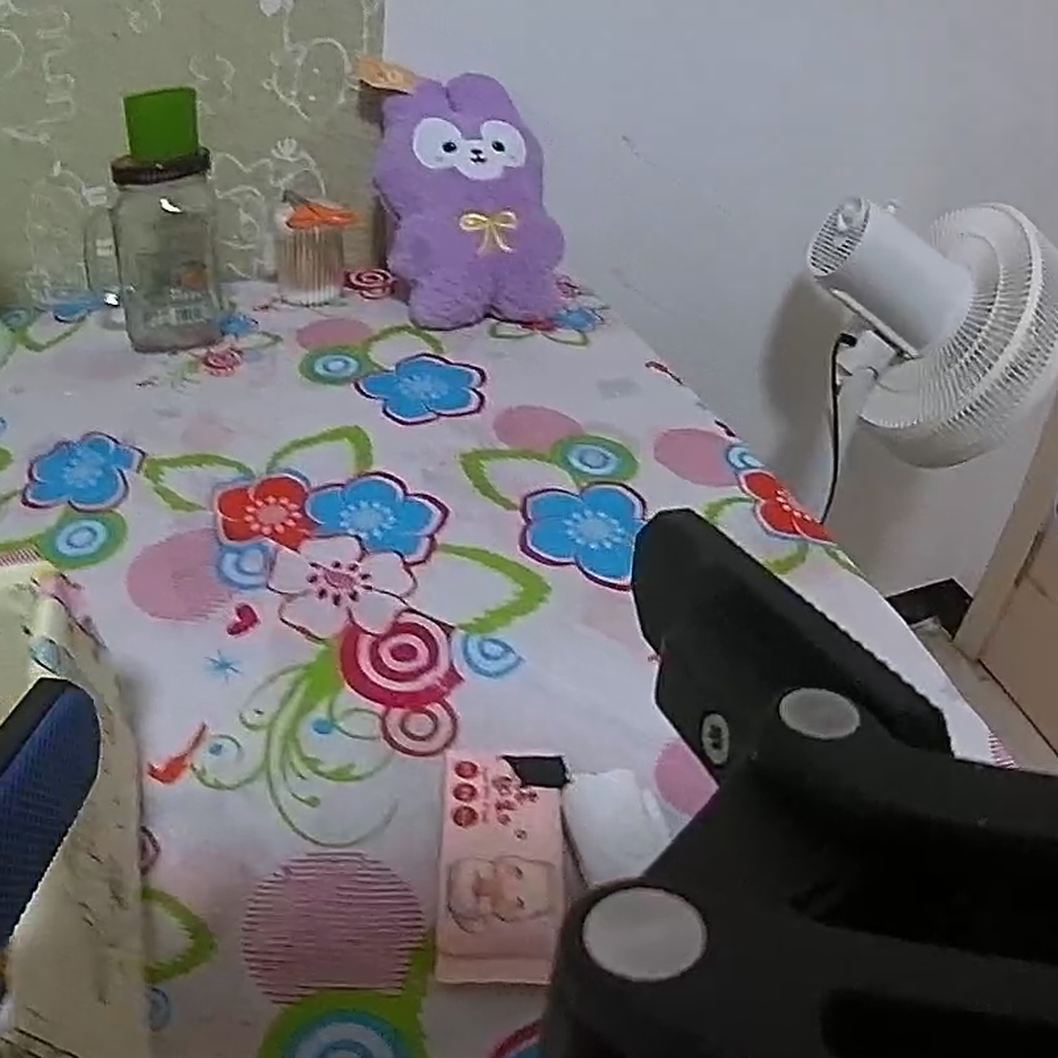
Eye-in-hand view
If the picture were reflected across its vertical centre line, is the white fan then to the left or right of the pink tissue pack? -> left
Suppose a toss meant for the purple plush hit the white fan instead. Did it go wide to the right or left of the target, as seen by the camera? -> right
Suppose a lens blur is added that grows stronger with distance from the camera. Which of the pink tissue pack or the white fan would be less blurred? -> the pink tissue pack
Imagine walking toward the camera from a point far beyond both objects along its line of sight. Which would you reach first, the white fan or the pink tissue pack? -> the white fan
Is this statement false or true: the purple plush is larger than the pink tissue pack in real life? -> true
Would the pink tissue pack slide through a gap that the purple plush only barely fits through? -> yes
